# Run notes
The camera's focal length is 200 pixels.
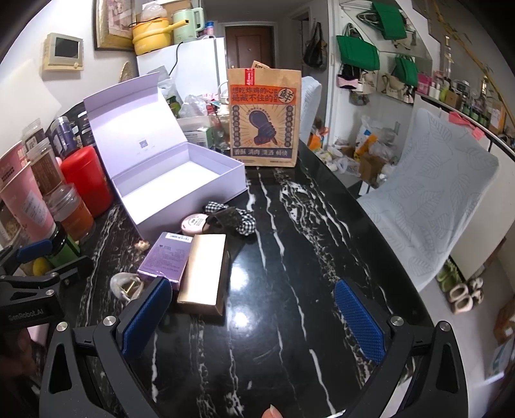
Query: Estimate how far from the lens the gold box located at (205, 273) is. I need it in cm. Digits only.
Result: 21.9
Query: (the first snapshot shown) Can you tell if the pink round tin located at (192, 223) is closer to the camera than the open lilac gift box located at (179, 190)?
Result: yep
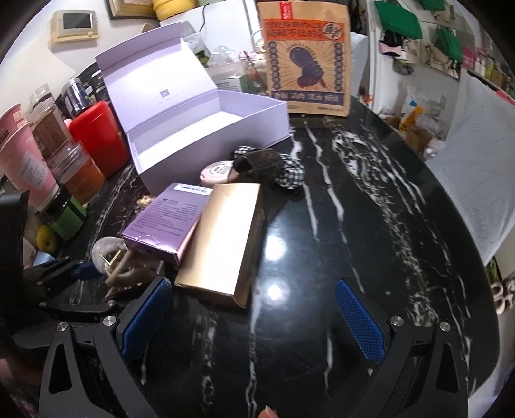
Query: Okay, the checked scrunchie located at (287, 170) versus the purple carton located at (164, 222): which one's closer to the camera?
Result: purple carton
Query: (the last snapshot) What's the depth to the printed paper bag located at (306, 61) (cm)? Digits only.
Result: 25.5
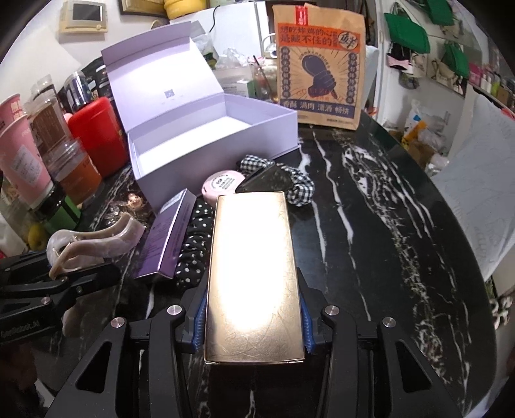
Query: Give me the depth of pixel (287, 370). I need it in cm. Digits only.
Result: 10.6
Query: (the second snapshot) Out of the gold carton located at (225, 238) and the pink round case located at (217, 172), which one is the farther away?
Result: pink round case
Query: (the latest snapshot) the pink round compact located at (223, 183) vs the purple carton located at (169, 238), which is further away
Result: pink round compact
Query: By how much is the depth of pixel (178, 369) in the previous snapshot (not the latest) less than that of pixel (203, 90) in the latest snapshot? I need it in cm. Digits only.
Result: 23.4
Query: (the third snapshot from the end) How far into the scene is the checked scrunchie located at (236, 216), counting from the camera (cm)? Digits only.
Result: 28.7
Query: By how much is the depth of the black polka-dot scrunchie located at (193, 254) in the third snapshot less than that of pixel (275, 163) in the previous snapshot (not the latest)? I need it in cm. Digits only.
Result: 4.2
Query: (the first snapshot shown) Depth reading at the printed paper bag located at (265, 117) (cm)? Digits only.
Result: 38.6
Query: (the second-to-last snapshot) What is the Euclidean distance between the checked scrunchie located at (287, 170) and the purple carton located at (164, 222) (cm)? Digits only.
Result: 12.7
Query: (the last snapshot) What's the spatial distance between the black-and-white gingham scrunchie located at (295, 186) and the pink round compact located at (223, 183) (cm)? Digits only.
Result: 7.6
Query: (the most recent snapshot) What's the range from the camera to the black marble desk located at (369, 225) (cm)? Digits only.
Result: 17.6
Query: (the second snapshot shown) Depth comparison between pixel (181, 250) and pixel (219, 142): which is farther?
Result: pixel (219, 142)
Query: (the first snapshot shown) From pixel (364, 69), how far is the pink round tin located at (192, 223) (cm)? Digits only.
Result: 212.4
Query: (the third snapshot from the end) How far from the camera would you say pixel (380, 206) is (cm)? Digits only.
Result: 72.4
